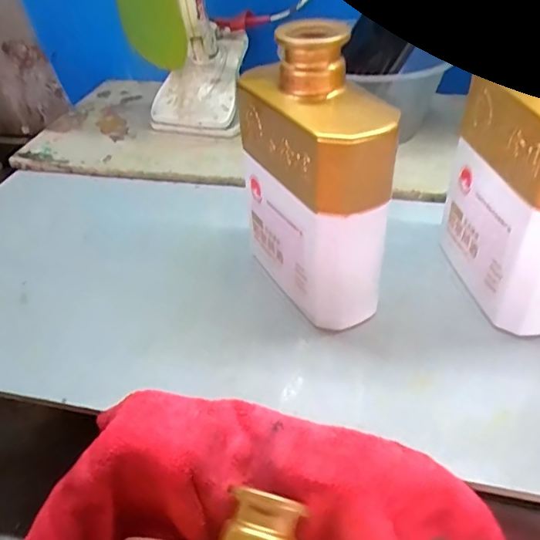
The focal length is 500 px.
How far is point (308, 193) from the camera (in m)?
0.272
